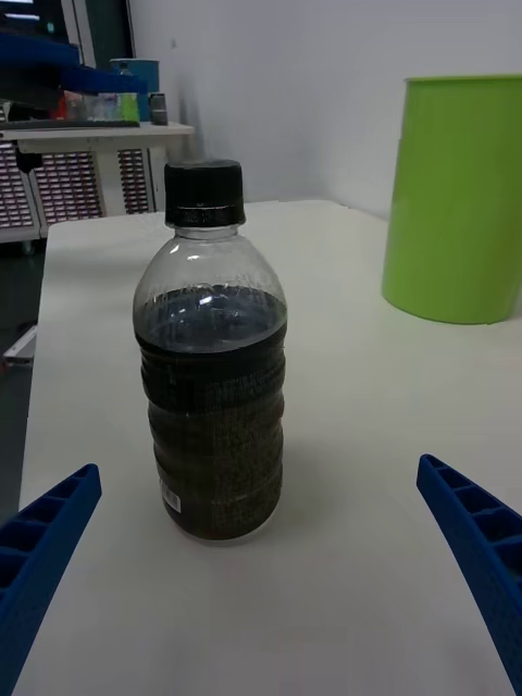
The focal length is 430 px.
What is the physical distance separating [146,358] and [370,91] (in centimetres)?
81.5

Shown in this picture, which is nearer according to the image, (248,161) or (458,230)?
(458,230)

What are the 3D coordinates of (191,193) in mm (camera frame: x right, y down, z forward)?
(-23, -57, 153)

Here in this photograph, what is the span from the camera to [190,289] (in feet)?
0.537

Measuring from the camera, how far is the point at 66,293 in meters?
0.518

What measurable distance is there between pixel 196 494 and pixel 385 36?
83.2 centimetres

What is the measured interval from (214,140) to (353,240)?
1187 millimetres

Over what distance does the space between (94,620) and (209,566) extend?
0.186ft

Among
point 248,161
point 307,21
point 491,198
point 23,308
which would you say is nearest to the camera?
point 491,198

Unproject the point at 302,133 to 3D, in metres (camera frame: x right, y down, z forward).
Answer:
(0.113, -0.531, 1.035)

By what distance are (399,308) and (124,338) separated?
0.978 ft

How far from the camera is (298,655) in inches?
7.10

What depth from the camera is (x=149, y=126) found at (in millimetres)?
1425

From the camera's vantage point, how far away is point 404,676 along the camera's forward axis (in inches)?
6.85

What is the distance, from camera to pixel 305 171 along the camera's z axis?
1.061m

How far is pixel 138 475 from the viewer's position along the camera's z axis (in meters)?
0.267

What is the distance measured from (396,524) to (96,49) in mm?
3662

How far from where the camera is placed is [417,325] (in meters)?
0.446

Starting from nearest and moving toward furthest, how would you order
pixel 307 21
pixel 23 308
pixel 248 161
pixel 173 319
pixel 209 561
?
pixel 173 319 → pixel 209 561 → pixel 307 21 → pixel 248 161 → pixel 23 308

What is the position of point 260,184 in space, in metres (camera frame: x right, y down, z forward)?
(0.012, -0.519, 1.326)

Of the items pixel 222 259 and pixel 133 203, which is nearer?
pixel 222 259

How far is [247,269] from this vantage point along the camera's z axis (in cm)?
17.2

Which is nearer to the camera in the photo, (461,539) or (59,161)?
(461,539)
